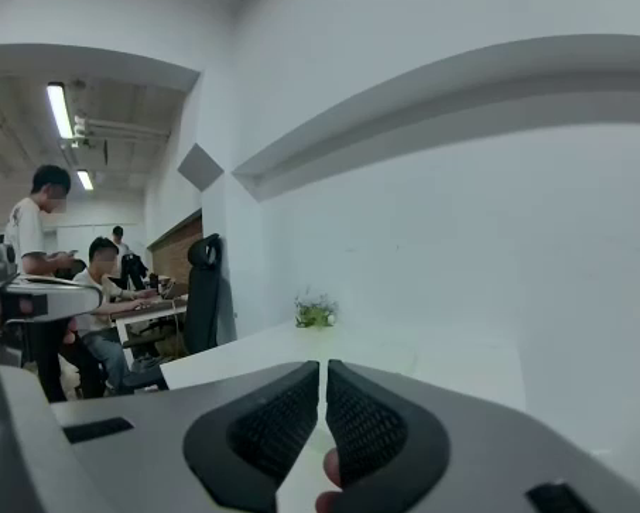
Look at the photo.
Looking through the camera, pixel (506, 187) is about 0.414 m away.
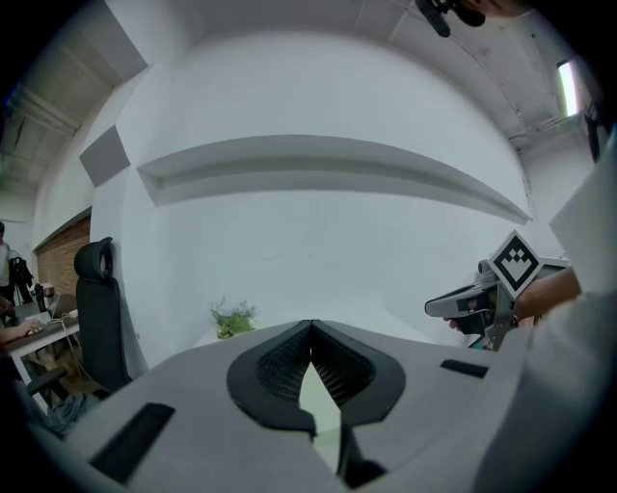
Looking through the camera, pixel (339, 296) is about 0.615 m away.
